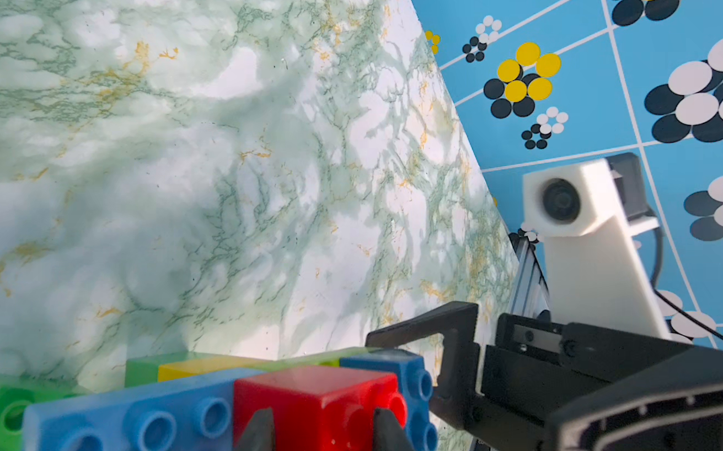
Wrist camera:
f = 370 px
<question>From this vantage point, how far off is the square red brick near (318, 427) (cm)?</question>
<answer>roughly 8.5 centimetres</answer>
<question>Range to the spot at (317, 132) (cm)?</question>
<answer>roughly 29.7 centimetres</answer>
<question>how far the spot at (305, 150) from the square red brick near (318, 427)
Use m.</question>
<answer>roughly 0.223 metres</answer>
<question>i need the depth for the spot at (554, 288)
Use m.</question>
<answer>roughly 0.198 metres</answer>
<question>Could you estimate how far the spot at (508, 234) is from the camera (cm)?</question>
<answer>roughly 64.5 centimetres</answer>
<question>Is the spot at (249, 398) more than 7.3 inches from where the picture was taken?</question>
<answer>nope</answer>
